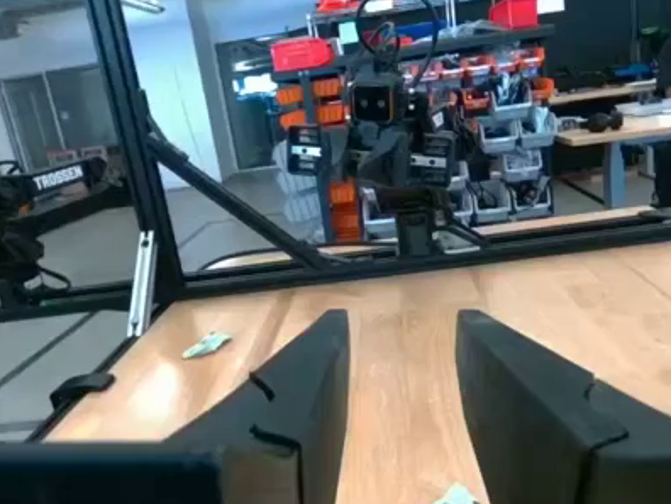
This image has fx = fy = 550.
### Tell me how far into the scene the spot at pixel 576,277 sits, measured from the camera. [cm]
63.8

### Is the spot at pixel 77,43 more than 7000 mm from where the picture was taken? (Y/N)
N

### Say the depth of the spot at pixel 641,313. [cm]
52.8

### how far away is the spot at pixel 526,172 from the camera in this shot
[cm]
220.8

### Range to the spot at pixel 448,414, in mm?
424

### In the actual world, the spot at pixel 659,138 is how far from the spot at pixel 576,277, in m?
1.769

